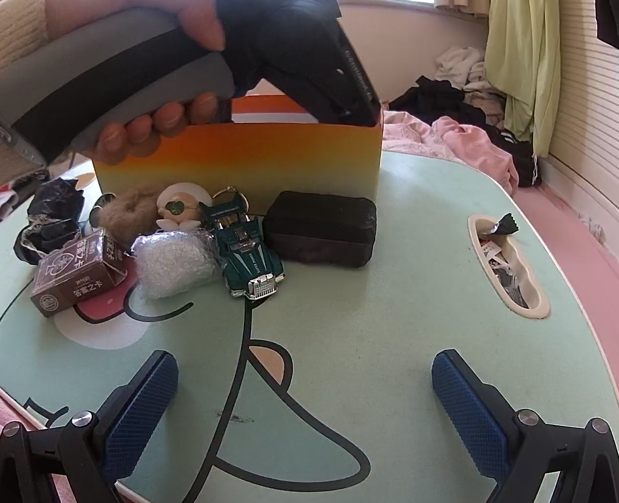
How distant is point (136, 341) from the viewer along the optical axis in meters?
0.121

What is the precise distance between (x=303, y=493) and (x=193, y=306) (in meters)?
0.102

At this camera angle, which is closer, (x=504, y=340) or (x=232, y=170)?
(x=504, y=340)

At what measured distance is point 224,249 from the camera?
14.7cm

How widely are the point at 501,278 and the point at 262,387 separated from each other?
16.2 centimetres

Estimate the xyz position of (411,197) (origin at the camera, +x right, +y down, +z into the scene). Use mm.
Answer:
(86, -46, 241)

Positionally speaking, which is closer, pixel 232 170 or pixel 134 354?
pixel 134 354

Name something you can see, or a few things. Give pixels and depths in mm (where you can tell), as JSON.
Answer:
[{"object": "brown card box", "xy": [78, 275], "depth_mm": 128}, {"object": "black case", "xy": [322, 228], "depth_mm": 159}, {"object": "clear plastic wad", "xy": [174, 265]}, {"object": "green toy car", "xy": [247, 253], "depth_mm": 148}]

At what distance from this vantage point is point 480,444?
0.065 m

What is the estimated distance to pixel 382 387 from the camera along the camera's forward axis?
11.4cm

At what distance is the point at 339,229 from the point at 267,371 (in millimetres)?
81

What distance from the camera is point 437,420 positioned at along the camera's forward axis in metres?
0.101

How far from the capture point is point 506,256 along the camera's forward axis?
187 millimetres

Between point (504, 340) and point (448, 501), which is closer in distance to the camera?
point (448, 501)

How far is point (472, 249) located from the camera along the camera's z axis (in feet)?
0.622

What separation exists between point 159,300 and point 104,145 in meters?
0.085

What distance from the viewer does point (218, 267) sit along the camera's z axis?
6.00 inches

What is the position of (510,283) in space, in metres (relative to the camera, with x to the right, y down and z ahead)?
(0.134, 0.020, 0.167)
